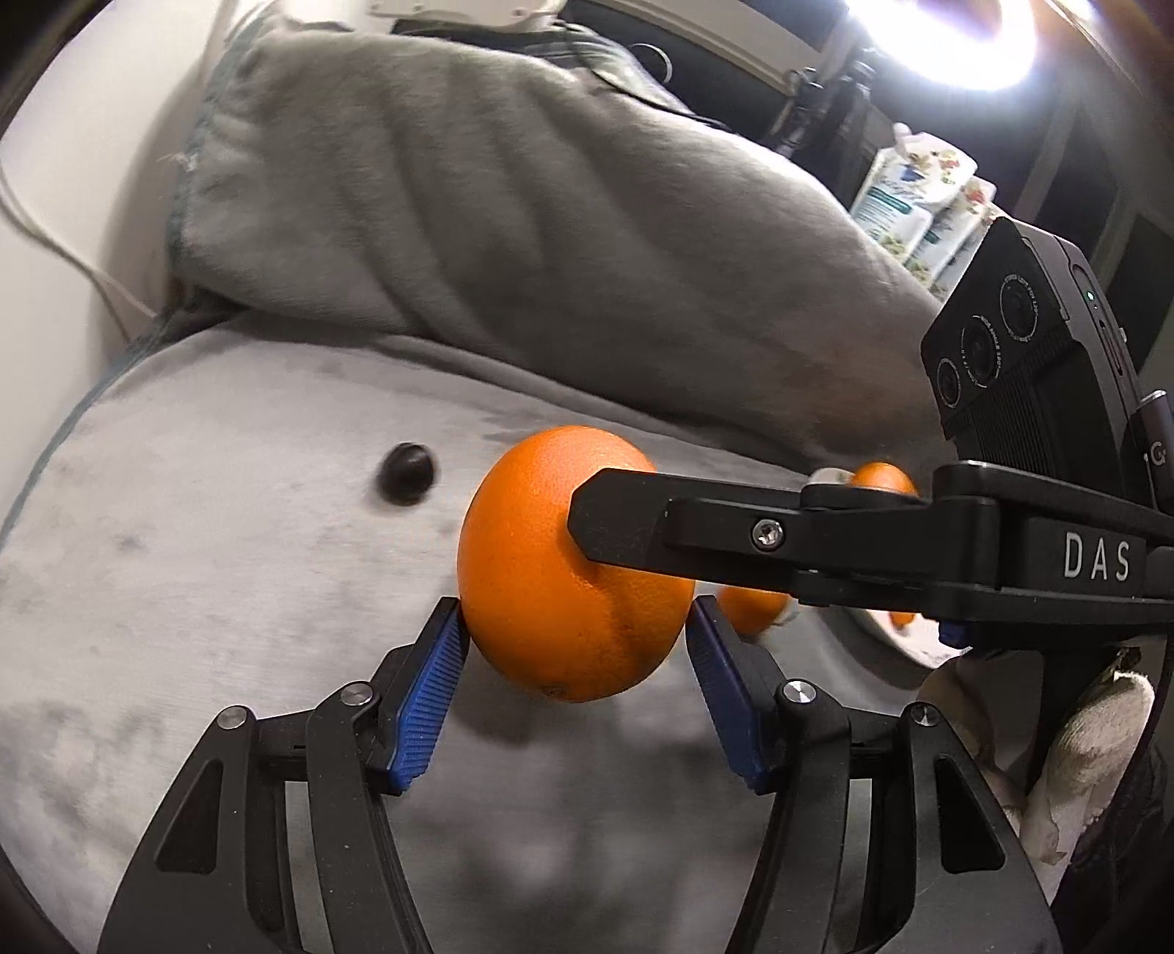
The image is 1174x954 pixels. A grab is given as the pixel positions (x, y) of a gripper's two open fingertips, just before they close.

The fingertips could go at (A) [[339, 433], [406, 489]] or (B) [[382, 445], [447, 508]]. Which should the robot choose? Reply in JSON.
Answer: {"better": "B", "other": "finger_hits_object"}

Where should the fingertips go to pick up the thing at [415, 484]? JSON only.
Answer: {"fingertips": [[356, 473], [458, 487]]}

